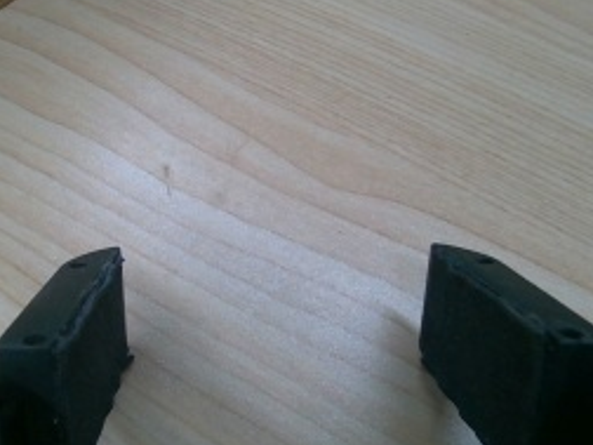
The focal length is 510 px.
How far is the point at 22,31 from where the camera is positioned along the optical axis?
0.152m

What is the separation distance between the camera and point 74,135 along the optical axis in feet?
0.431

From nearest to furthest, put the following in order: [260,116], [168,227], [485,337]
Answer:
[485,337] → [168,227] → [260,116]

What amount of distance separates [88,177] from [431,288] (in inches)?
3.37

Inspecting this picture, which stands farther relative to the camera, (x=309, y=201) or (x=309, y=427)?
(x=309, y=201)

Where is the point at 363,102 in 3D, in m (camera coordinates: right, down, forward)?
(0.018, -0.033, 0.148)

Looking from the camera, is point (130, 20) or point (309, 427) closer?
point (309, 427)

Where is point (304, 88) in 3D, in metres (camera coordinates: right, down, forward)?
(0.002, -0.038, 0.149)

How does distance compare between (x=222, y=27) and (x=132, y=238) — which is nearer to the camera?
(x=132, y=238)

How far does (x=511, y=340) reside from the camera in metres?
0.072

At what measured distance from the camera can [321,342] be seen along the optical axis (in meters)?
0.108

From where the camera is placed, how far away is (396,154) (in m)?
0.138

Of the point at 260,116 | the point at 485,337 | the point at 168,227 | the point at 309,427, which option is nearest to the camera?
the point at 485,337

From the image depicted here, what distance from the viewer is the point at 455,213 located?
0.130m

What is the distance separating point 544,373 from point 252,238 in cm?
6.8

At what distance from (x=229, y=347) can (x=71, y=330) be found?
0.046m

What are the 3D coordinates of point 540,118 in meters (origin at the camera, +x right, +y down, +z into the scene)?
(0.066, -0.028, 0.151)

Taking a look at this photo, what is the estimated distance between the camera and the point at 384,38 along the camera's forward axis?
164mm

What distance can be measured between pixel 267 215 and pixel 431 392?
2.08 inches

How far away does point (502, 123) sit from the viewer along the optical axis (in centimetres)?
14.8

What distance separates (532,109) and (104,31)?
0.419 feet

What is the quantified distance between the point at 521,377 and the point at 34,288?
0.095 metres

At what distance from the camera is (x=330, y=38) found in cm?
16.2
